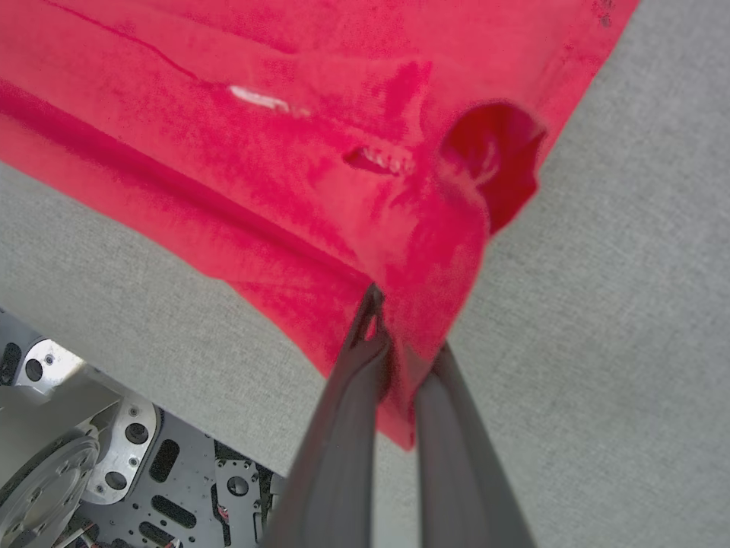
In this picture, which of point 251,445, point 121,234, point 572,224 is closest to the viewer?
point 572,224

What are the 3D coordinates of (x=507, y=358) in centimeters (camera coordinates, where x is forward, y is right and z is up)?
(16.1, 6.3, -3.7)

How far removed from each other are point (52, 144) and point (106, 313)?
8.1 cm

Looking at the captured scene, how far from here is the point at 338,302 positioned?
155mm

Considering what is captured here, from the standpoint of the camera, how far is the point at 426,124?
0.14 m

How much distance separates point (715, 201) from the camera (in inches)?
5.41

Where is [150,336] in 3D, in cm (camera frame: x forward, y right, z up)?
(19.1, -10.7, -3.1)

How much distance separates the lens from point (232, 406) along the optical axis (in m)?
0.20

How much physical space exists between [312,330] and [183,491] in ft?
1.31

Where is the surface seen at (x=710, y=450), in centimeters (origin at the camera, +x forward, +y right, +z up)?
(15.9, 16.1, -8.3)

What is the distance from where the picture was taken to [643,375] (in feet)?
0.51

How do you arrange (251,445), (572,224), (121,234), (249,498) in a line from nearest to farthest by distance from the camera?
(572,224) < (121,234) < (251,445) < (249,498)

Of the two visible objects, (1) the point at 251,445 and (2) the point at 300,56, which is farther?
(1) the point at 251,445

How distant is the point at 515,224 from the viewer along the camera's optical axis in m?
0.15

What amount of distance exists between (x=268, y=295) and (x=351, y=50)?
104 mm

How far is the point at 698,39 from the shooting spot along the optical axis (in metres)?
0.13

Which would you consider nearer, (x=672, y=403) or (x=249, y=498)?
(x=672, y=403)

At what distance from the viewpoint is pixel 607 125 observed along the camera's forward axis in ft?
0.45

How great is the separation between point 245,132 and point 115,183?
0.06 metres

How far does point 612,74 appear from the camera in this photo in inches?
5.26

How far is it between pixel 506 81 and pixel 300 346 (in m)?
0.14

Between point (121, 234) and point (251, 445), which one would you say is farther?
point (251, 445)

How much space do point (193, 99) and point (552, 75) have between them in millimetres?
142
